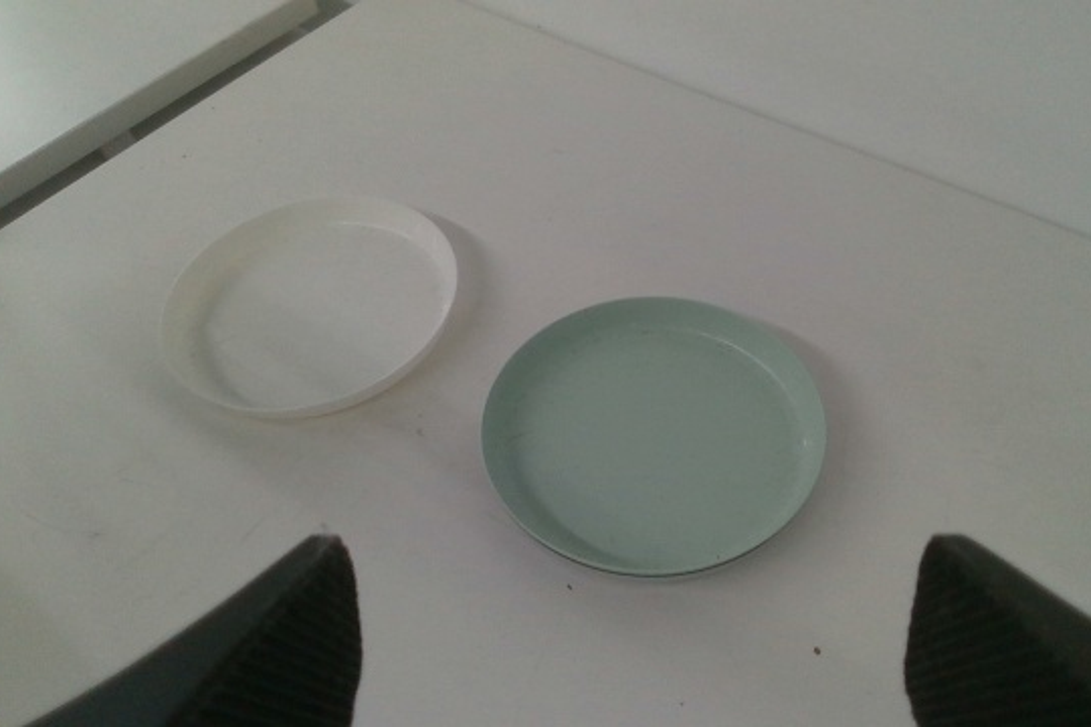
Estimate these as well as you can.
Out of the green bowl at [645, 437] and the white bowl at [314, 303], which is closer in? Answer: the green bowl
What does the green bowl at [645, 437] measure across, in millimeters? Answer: 188 millimeters
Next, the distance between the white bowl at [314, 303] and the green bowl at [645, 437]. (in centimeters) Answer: 24.0 centimeters
